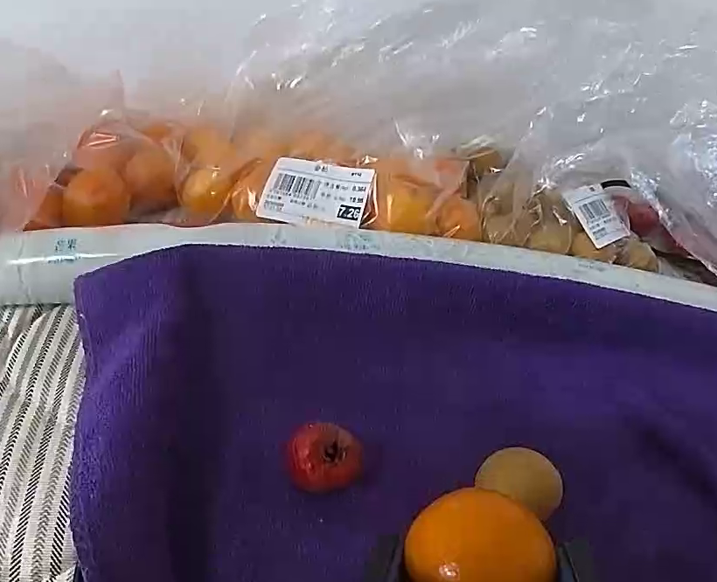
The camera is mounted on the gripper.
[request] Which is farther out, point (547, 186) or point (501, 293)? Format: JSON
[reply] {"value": "point (547, 186)"}
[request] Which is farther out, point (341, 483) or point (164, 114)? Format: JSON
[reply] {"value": "point (164, 114)"}
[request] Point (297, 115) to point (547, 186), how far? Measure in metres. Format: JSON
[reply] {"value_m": 0.144}
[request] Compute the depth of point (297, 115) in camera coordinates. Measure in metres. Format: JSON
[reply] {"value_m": 0.297}
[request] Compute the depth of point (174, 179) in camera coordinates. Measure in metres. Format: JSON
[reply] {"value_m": 0.290}
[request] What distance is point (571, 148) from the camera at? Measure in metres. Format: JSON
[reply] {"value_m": 0.287}
